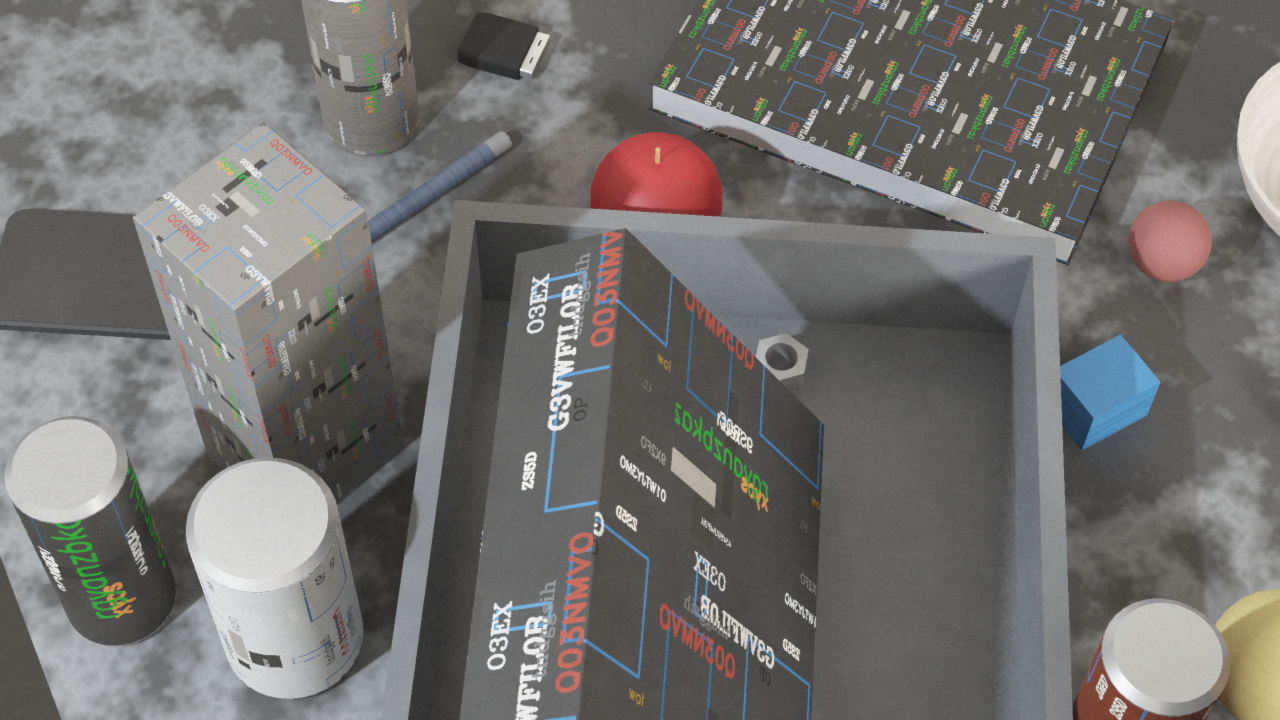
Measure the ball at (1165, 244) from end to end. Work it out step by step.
True size ≈ 4.2 cm
Endpoints: (1140, 270), (1198, 212)
Size in the image = √((1198 − 1140)² + (270 − 212)²) = 82 px
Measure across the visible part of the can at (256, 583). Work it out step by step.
True size ≈ 6.3 cm
Endpoints: (205, 596), (348, 560)
Size in the image = √((348 − 205)² + (596 − 560)²) = 147 px
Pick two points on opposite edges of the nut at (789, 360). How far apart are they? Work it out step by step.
True size ≈ 2.7 cm
Endpoints: (767, 338), (803, 374)
Size in the image = √((803 − 767)² + (374 − 338)²) = 51 px
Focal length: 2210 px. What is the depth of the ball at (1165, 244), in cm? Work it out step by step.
Distance = focal length × true size / size in the image = 2210 × 4.2 / 82 = 113.2 cm
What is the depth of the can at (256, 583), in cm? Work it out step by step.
Distance = focal length × true size / size in the image = 2210 × 6.3 / 147 = 94.7 cm
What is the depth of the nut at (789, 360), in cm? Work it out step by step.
Distance = focal length × true size / size in the image = 2210 × 2.7 / 51 = 117.0 cm
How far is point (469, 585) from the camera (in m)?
1.074
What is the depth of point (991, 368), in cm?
114.3
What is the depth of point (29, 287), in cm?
115.7
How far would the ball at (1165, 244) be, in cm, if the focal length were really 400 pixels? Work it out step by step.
Distance = focal length × true size / size in the image = 400 × 4.2 / 82 = 20.5 cm
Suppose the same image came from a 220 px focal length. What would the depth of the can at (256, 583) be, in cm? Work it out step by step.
Distance = focal length × true size / size in the image = 220 × 6.3 / 147 = 9.4 cm
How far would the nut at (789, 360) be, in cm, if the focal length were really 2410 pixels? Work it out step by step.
Distance = focal length × true size / size in the image = 2410 × 2.7 / 51 = 127.6 cm
